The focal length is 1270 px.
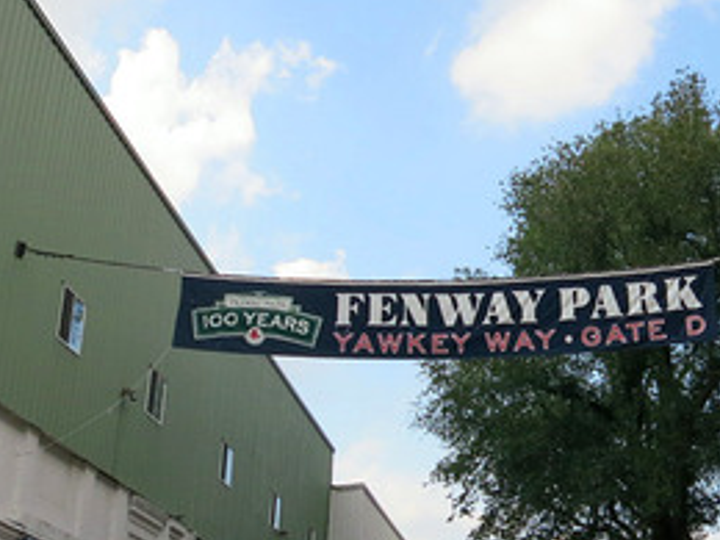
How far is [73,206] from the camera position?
24.9 meters

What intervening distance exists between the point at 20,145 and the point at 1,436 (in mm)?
4977

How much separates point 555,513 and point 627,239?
801 centimetres

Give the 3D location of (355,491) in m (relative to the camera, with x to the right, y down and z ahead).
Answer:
(-0.14, 9.02, 51.87)

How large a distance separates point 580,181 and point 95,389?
431 inches

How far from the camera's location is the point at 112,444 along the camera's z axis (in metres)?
26.5

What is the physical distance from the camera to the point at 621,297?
47.8 ft

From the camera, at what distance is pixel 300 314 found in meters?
15.3

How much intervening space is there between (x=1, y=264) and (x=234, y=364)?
1470 cm

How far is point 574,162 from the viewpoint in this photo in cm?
2928

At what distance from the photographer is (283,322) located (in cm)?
1539

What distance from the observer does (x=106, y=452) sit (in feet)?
85.8

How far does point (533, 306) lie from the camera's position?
1481 cm

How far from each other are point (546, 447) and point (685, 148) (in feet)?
24.1

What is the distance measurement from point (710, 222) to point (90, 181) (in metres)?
12.8

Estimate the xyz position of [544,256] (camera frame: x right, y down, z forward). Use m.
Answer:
(4.05, -0.31, 27.82)

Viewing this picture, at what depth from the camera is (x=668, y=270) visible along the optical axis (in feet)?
47.5

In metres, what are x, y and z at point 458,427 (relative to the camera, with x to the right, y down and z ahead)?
(2.39, 3.84, 30.80)
